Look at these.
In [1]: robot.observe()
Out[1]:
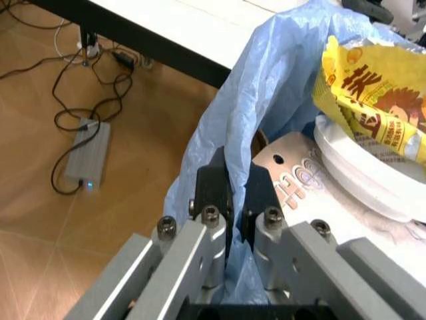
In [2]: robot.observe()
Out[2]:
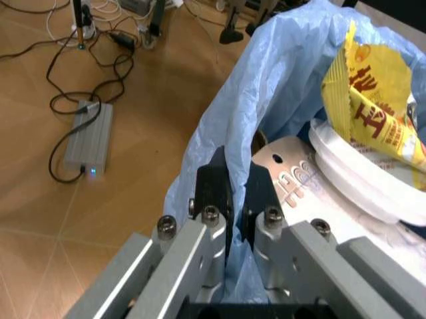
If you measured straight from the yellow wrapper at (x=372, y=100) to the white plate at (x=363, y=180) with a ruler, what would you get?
roughly 38 mm

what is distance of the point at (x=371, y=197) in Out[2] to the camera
roughly 119 mm

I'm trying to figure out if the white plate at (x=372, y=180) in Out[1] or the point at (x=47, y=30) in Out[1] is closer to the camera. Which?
the white plate at (x=372, y=180) in Out[1]

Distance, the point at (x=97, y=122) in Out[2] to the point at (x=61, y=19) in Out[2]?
roughly 654 mm

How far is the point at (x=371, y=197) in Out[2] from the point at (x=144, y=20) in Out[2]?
roughly 1533 mm

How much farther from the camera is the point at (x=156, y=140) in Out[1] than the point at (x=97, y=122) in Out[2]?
282 mm

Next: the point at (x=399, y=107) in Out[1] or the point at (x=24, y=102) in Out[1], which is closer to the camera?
the point at (x=399, y=107) in Out[1]

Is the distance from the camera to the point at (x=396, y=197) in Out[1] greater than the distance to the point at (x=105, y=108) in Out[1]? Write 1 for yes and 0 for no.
0

